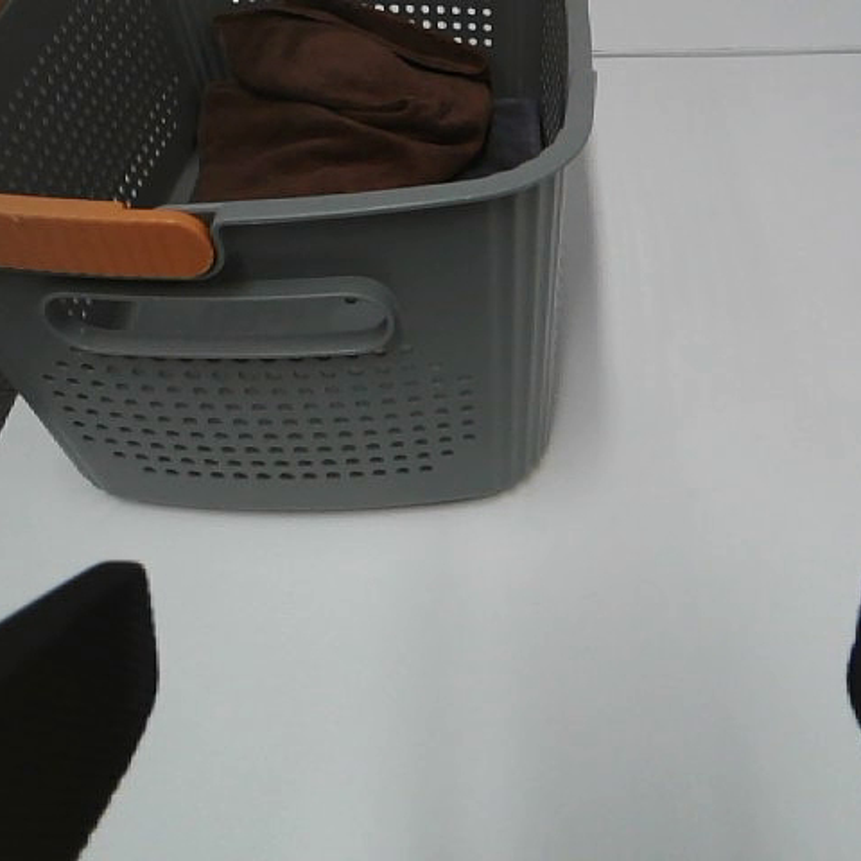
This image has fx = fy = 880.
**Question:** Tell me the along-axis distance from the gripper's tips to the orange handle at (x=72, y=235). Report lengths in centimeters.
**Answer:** 15.8 cm

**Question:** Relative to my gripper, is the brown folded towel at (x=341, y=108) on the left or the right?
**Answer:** left

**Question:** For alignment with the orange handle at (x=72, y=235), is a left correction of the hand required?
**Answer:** yes

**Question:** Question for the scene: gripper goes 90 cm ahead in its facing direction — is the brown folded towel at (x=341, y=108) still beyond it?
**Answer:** no

